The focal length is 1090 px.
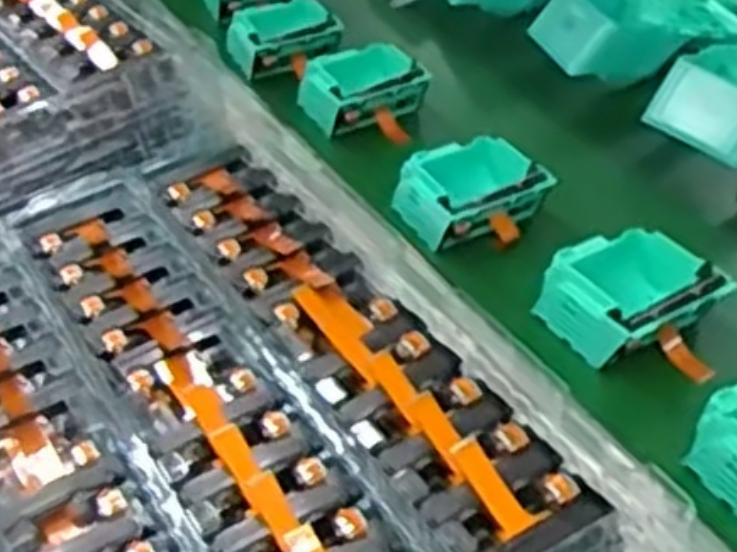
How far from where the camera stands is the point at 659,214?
0.715 m

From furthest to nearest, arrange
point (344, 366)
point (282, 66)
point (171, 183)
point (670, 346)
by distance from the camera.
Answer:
1. point (282, 66)
2. point (171, 183)
3. point (670, 346)
4. point (344, 366)

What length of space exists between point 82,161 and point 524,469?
0.349 m

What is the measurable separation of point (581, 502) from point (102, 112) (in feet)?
1.272

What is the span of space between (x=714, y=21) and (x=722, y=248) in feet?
0.820

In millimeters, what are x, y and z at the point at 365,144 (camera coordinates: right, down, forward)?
(-3, -94, 782)

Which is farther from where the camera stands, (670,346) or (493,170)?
(493,170)

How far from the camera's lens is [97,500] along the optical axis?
1.564ft

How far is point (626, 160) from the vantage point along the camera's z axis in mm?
764

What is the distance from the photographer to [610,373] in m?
0.602

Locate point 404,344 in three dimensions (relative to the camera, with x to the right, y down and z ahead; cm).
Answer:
(1.7, 3.4, 54.1)

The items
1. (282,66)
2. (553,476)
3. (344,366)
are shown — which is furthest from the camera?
(282,66)

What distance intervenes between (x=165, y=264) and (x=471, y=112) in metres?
0.330

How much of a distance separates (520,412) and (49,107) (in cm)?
35.0

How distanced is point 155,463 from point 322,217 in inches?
7.59

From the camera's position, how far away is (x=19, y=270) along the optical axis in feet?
1.966

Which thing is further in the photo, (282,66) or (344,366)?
(282,66)

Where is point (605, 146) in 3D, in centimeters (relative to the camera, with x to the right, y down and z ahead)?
(16.3, -9.0, 77.6)

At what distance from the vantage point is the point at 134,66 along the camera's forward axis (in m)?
0.691

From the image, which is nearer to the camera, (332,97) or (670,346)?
(670,346)

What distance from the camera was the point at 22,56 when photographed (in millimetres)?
719

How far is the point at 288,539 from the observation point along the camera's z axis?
1.492 feet

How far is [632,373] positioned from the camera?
60.1 centimetres
